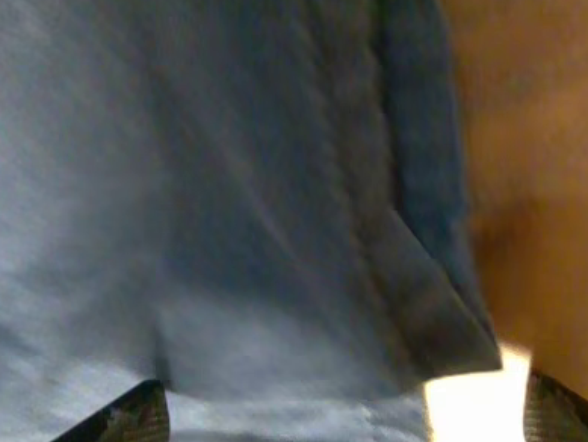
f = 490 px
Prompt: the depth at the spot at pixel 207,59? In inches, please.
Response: about 3.1 inches

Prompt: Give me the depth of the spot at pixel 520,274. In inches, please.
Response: about 3.1 inches

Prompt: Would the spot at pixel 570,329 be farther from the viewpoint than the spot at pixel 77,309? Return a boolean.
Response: false

